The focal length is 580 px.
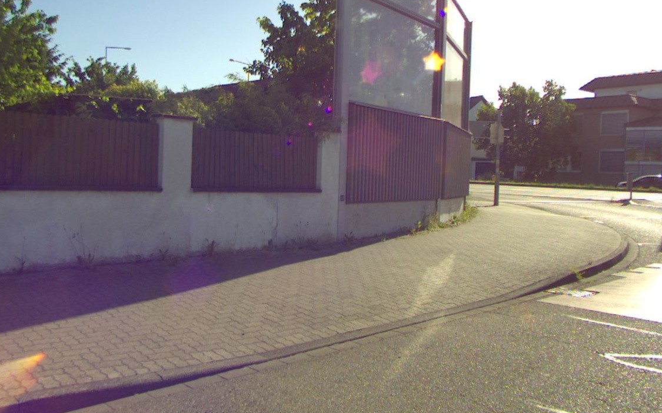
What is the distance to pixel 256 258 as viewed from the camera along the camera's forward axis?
27.7 feet

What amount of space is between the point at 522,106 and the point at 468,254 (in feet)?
183

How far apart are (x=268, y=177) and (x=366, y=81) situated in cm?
303

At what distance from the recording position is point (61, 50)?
40.5 metres

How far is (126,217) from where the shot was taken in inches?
297

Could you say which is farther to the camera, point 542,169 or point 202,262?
point 542,169

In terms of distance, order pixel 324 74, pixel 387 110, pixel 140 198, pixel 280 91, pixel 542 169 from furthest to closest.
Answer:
pixel 542 169 > pixel 324 74 > pixel 387 110 > pixel 280 91 > pixel 140 198

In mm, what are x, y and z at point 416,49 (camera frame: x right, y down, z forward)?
(1796, -3228, 12713)

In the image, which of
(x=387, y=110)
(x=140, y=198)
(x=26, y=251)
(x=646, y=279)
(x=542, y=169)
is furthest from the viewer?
(x=542, y=169)

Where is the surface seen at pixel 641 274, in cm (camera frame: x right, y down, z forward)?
(453, 94, 953)

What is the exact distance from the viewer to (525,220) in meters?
15.8

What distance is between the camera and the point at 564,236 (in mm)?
12858

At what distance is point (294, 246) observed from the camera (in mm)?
9443

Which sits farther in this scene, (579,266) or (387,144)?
(387,144)

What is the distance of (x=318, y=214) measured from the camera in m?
10.1

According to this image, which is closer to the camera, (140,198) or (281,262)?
(140,198)

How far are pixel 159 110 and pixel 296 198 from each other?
8.80ft

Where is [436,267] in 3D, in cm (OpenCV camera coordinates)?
(150, 84, 888)

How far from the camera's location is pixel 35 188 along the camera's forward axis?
6.61 meters

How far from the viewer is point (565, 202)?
24.8 m

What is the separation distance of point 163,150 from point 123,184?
2.50ft

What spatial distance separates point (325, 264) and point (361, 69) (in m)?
4.16

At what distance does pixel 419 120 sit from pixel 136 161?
6732 mm
